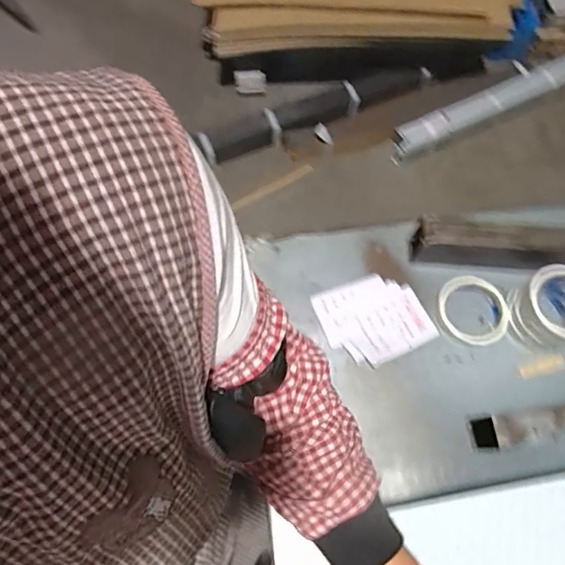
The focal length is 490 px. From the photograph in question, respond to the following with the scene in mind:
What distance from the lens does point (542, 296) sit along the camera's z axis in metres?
0.686

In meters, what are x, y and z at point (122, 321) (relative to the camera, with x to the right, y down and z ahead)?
(-0.072, 0.018, 0.222)

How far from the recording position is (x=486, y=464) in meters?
0.608

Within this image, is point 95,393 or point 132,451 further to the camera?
point 132,451

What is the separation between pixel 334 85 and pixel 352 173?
0.325 metres

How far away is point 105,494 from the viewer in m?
0.240

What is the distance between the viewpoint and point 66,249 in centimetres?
20.1

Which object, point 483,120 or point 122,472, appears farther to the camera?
point 483,120

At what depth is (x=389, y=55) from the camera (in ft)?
5.438

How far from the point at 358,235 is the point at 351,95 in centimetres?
116.9

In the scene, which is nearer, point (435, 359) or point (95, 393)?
point (95, 393)

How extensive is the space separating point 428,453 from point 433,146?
4.370ft

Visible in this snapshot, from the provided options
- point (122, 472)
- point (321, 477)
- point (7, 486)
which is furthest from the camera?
point (321, 477)

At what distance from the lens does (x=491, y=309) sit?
68.0 centimetres

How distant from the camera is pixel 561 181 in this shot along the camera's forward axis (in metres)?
1.734

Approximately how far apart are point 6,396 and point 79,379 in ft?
0.098

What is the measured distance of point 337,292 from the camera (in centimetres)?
69.5

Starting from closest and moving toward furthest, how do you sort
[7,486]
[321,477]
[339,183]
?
[7,486] → [321,477] → [339,183]

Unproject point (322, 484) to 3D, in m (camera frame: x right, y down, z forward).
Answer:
(0.032, 0.164, 0.399)

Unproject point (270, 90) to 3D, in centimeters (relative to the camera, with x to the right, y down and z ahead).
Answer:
(-4.3, -69.5, 178.4)

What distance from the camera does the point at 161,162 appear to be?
0.711ft

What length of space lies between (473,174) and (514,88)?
0.327 m

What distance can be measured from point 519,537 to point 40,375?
1.697 ft
